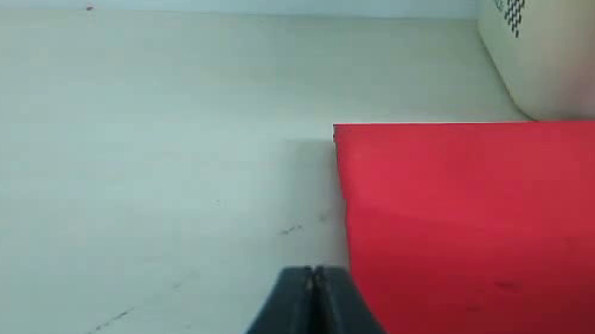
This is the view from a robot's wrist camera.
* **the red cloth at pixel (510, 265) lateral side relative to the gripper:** Right.
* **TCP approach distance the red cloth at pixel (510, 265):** 20.0 cm.
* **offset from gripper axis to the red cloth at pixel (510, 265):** Right by 11.5 cm; down by 11.2 cm.
